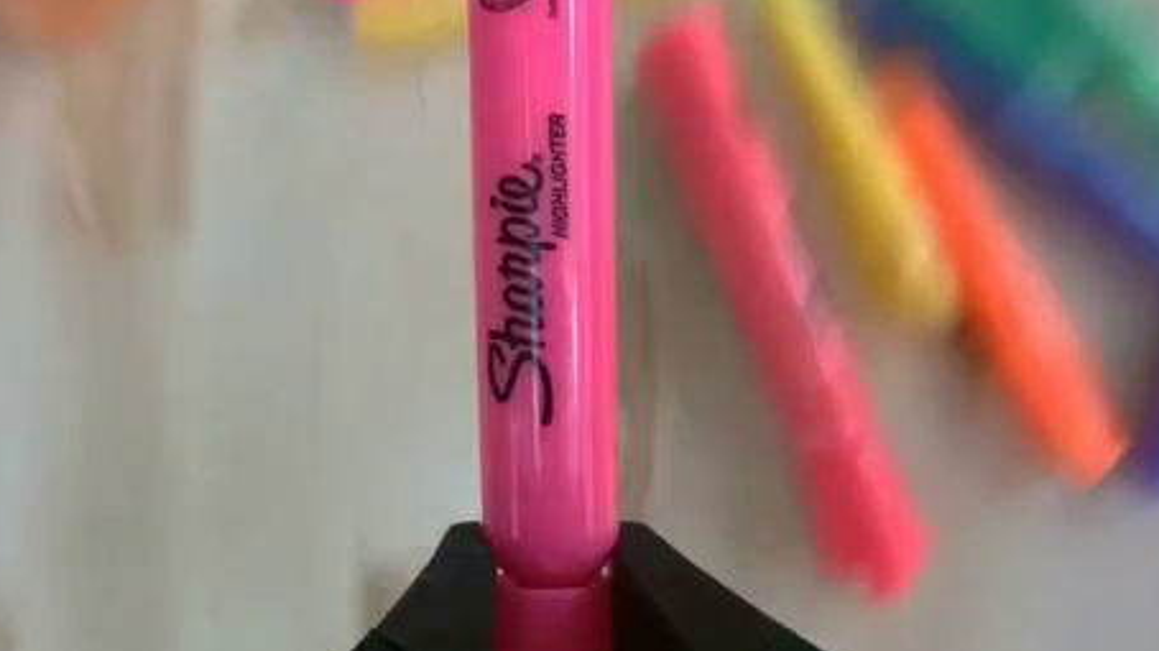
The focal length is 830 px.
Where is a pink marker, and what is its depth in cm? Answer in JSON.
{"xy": [537, 14], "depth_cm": 9.1}
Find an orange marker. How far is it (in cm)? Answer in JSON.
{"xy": [1014, 310], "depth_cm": 15.7}
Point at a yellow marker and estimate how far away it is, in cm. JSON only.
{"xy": [884, 220], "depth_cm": 16.4}
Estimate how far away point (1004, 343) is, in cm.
15.8
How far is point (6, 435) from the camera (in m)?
0.206
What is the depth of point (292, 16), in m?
0.205
